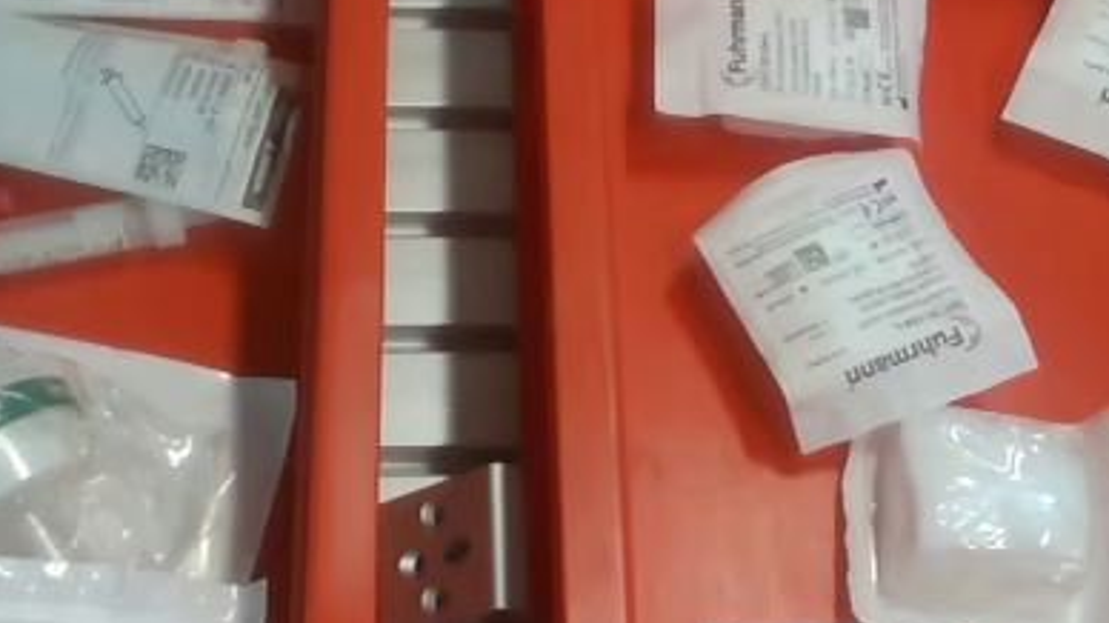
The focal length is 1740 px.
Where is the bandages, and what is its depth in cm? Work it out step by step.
Pixel: (861, 295)
Endpoints: (796, 165), (925, 411)
Size in the image = sqrt((925 - 796)^2 + (411 - 165)^2) = 278 px
Physical size: about 8.2 cm
Depth = focal length * physical size / size in the image = 1740 * 8.2 / 278 = 51.3 cm
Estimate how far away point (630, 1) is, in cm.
57.4
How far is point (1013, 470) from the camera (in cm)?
47.7
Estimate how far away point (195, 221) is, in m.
0.51
